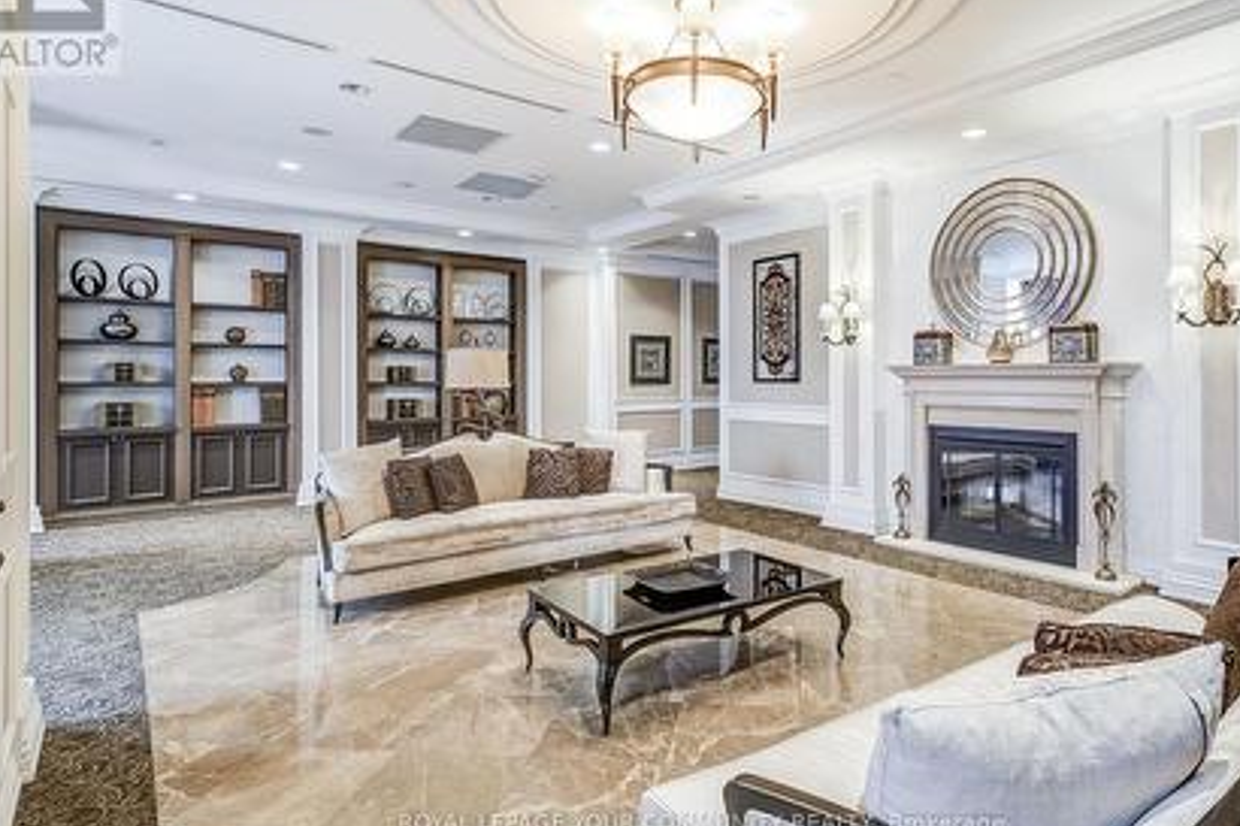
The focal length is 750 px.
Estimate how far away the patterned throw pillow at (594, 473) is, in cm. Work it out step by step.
Edges: (592, 447), (592, 494)
Real span ≈ 33.0 cm
Span in the image = 494 − 447 = 47 px
Depth = focal length × real span / span in the image = 750 × 33.0 / 47 = 526.6 cm
